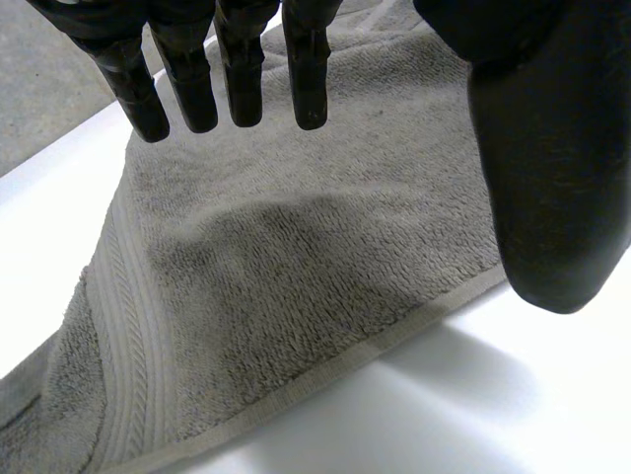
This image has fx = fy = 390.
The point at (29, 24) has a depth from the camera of 568 millimeters.
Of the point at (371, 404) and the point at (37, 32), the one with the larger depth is the point at (37, 32).
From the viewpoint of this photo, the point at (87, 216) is 391 millimeters away.
